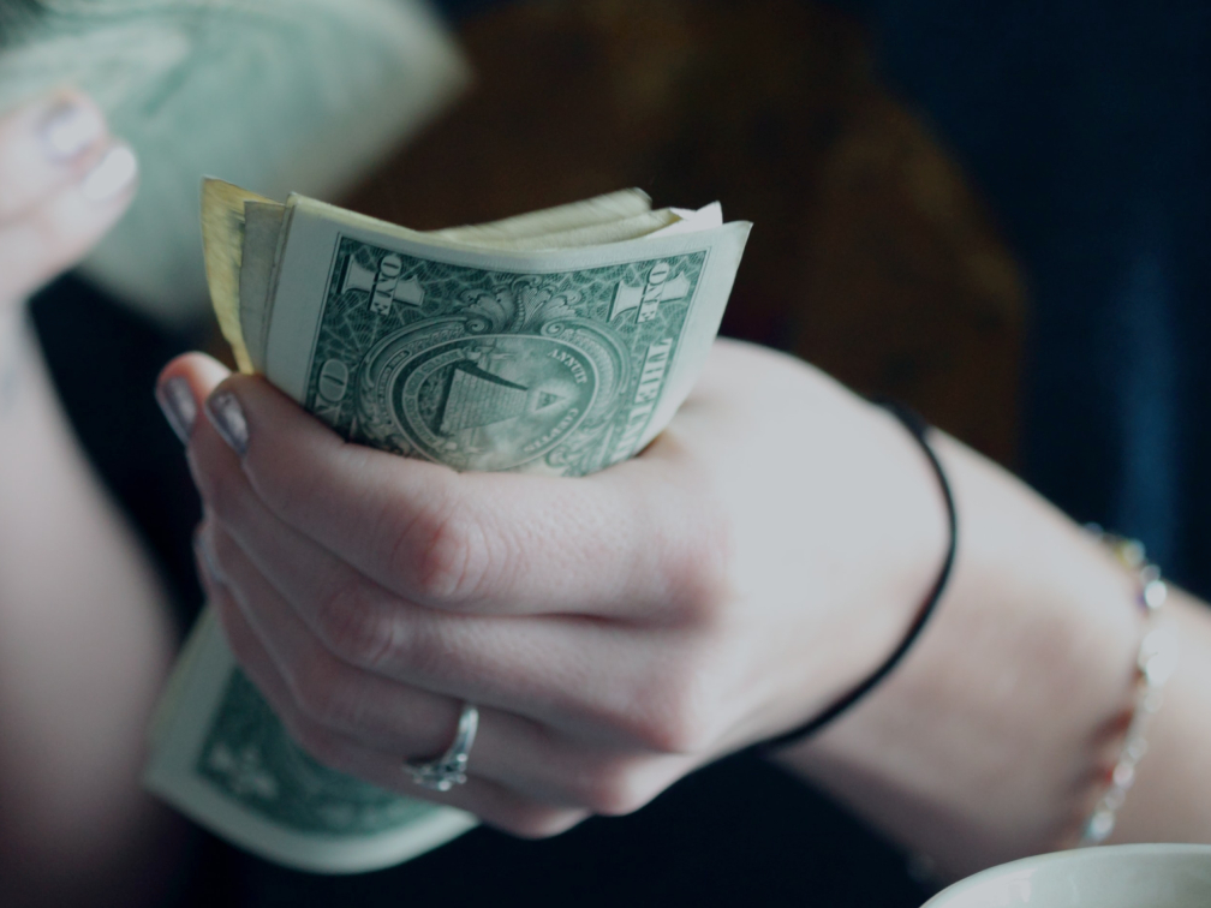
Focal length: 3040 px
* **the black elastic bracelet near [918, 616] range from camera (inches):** 18
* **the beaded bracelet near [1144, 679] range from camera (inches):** 18
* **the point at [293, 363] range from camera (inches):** 16
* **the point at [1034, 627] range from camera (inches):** 18
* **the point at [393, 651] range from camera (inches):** 16
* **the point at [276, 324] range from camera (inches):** 16
